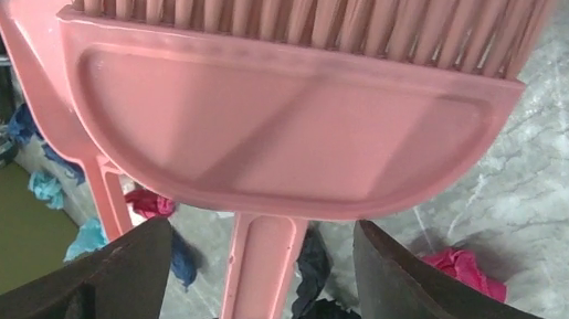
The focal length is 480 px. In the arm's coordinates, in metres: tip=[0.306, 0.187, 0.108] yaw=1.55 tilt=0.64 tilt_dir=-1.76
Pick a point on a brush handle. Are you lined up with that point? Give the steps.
Brush handle: pixel (267, 236)
Where the gripper would land if lowered straight down: (259, 225)
Gap right in the image ≈ 0.002 m
Gap up in the image ≈ -0.006 m
Image right, in the arm's axes = (cos(yaw), sin(yaw)) = (cos(1.55), sin(1.55)) = (0.021, 1.000)
Image up, in the arm's axes = (-sin(yaw), cos(yaw)) = (-1.000, 0.021)
Move = gap right × image right + gap up × image up = 0.002 × (0.021, 1.000) + (-0.006) × (-1.000, 0.021) = (0.006, 0.002) m
Target = tip + move = (0.306, 0.187) + (0.006, 0.002) = (0.312, 0.189) m
Distance to move = √(0.006² + 0.002²) = 0.006 m
Lined up (within 0.02 m)? 0.006 < 0.02, so yes
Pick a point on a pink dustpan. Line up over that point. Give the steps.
Pink dustpan: pixel (27, 21)
Where the gripper would land if lowered straight down: (259, 225)
Gap right in the image ≈ -0.289 m
Gap up in the image ≈ -0.054 m, after correcting for the viewing angle (in raw pixels, the point is above the landing spot)
Image right, in the arm's axes = (cos(yaw), sin(yaw)) = (cos(1.55), sin(1.55)) = (0.021, 1.000)
Image up, in the arm's axes = (-sin(yaw), cos(yaw)) = (-1.000, 0.021)
Move = gap right × image right + gap up × image up = -0.289 × (0.021, 1.000) + (-0.054) × (-1.000, 0.021) = (0.048, -0.290) m
Target = tip + move = (0.306, 0.187) + (0.048, -0.290) = (0.354, -0.103) m
Distance to move = √(0.048² + (-0.290)²) = 0.294 m
Lined up before moving (within 0.02 m)? 0.294 ≥ 0.02, so no
